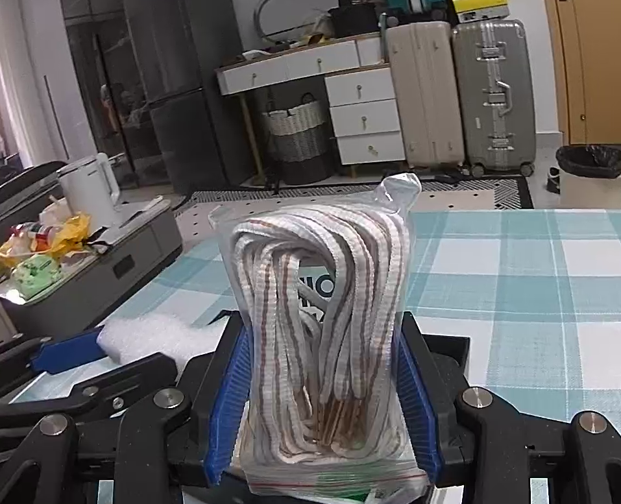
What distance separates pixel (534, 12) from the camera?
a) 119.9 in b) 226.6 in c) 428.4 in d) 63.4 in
d) 63.4 in
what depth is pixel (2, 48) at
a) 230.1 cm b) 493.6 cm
a) 230.1 cm
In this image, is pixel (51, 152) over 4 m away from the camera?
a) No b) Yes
a) No
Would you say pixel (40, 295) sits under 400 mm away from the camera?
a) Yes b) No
b) No
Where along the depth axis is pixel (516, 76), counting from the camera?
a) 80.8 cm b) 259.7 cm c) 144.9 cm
c) 144.9 cm
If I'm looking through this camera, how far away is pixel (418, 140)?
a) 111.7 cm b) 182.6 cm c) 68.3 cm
b) 182.6 cm
